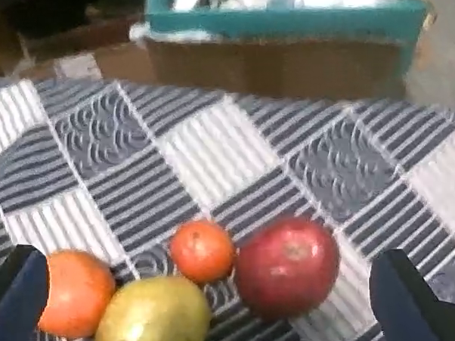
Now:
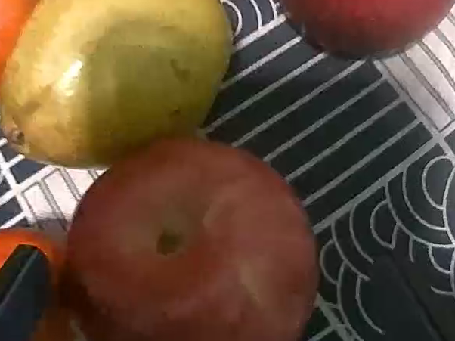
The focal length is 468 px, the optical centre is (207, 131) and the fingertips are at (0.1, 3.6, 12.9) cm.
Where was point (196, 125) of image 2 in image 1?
out of view
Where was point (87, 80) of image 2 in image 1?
[144, 339]
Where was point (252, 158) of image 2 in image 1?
out of view
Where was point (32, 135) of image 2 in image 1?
out of view
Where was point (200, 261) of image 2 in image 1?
out of view
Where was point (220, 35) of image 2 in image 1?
[204, 316]
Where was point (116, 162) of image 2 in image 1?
out of view
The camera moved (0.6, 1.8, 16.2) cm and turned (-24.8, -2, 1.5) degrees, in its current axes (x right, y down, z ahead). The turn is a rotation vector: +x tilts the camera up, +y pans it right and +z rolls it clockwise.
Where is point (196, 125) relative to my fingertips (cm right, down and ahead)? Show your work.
In image 1: out of view, so can't triangulate
Depth ≈ 14.1 cm
Right of the camera = (x − centre x) × depth ÷ focal length = (196 − 207) × 14.1 ÷ 468 = -0.3 cm
Down from the camera = (y − centre y) × depth ÷ focal length = (125 − 131) × 14.1 ÷ 468 = -0.2 cm
Offset = (right, down, depth) − fingertips = (-0.3, -0.2, 14.1) − (0.1, 3.6, 12.9) = (-0.4, -3.8, 1.2) cm
Would the fingertips close on that exact spot? no
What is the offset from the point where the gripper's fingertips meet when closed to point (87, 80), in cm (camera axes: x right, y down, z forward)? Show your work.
In image 1: (144, 339)
Lens distortion: too large to triangulate
Depth ≈ 12.0 cm
Right of the camera = (x − centre x) × depth ÷ focal length = (87 − 207) × 12.0 ÷ 468 = -3.1 cm
Down from the camera = (y − centre y) × depth ÷ focal length = (80 − 131) × 12.0 ÷ 468 = -1.3 cm
Offset = (right, down, depth) − fingertips = (-3.1, -1.3, 12.0) − (0.1, 3.6, 12.9) = (-3.2, -4.9, -0.9) cm
Would the fingertips close on that exact spot? no
